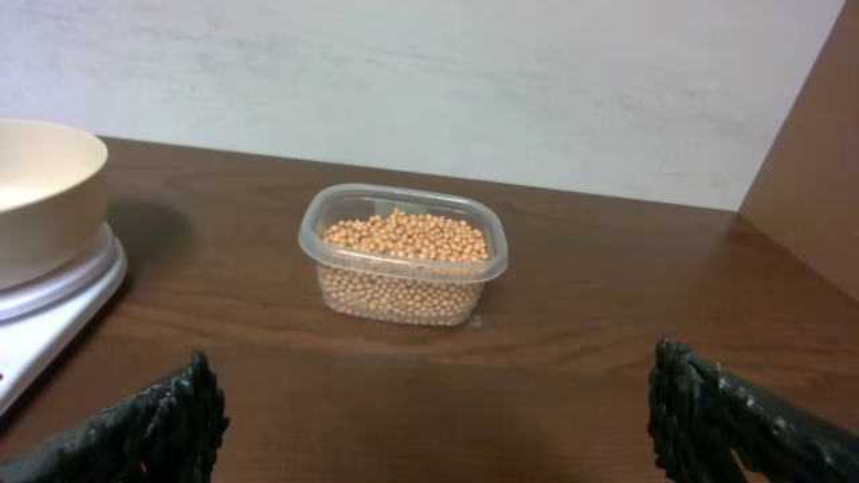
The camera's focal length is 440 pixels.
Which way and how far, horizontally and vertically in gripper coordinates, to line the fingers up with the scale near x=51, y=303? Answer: 24.4 cm to the left, then 8.4 cm down.
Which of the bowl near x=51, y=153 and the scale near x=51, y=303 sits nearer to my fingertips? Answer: The scale.
